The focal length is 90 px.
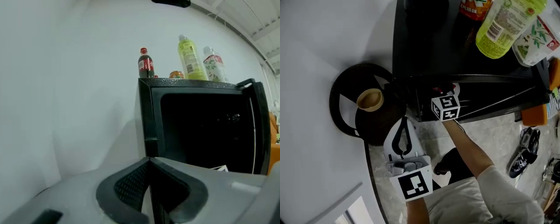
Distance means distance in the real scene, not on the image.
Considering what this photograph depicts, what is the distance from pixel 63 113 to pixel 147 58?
57.3 cm

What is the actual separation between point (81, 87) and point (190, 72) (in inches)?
23.47

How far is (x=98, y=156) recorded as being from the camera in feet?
1.634

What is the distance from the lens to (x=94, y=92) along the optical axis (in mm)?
543

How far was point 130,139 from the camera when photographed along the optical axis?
53.5 cm

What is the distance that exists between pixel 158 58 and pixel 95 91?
502 millimetres

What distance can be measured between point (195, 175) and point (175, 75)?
35.8cm

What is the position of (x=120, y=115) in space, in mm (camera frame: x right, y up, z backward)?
(-116, -23, -546)

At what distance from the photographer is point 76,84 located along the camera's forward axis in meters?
0.530

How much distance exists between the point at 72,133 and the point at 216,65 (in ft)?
2.527

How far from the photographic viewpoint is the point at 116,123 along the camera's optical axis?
0.537m

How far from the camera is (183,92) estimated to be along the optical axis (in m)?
0.167

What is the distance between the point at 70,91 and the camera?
1.699ft

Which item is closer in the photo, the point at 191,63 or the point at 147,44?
the point at 191,63

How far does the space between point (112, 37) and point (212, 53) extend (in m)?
0.710

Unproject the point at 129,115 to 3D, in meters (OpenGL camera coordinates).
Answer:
(-0.066, -0.024, -0.552)

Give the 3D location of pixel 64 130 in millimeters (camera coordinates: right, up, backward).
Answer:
(-460, -110, -483)

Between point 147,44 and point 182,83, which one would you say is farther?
point 147,44

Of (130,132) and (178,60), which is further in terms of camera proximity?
(178,60)

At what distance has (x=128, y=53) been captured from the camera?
605 mm

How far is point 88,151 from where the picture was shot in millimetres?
493

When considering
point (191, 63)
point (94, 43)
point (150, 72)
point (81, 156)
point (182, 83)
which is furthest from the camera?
point (94, 43)

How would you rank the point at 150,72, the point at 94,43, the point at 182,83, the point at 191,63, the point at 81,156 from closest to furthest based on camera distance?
1. the point at 182,83
2. the point at 191,63
3. the point at 150,72
4. the point at 81,156
5. the point at 94,43
